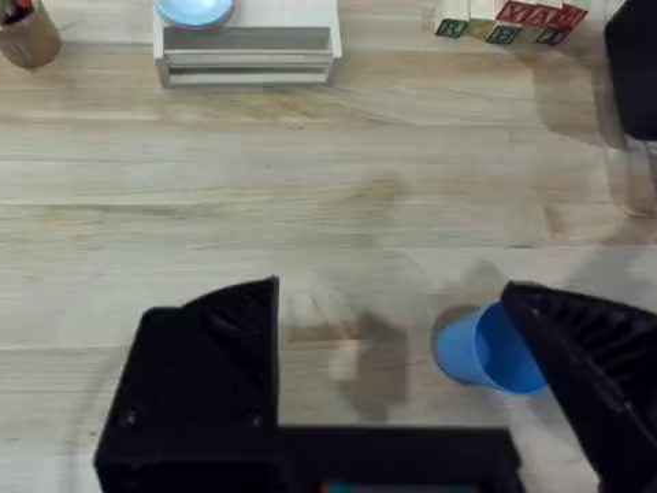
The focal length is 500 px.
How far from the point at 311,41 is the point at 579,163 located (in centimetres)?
32.6

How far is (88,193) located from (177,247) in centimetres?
10.4

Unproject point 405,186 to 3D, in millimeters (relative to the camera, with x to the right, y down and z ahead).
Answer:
(81, -63, 539)

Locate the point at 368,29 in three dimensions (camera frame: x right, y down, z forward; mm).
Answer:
(45, -248, 580)

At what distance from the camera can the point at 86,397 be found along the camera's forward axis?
42.9 cm

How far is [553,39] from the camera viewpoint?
60.8cm

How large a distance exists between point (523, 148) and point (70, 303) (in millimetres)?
501

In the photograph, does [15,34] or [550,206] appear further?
[550,206]

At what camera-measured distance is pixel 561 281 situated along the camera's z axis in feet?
1.784

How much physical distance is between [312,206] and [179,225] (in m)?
0.136

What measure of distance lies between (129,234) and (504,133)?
41.8 cm

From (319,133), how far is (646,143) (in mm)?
378

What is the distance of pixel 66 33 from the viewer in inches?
20.19

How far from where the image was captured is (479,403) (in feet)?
1.624

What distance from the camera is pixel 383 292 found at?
1.657 ft

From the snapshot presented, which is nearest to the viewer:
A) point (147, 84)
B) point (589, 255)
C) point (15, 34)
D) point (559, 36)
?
point (15, 34)

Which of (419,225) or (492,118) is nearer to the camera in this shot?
(419,225)

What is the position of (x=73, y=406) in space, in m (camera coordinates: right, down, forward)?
(-0.228, 0.143, 0.425)

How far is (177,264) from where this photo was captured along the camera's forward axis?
473 millimetres

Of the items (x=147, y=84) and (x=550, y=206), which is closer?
(x=147, y=84)

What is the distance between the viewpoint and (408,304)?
1.662 ft

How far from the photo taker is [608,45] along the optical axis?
1.939 ft

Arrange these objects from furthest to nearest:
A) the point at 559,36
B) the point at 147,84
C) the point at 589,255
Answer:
the point at 559,36 > the point at 589,255 > the point at 147,84
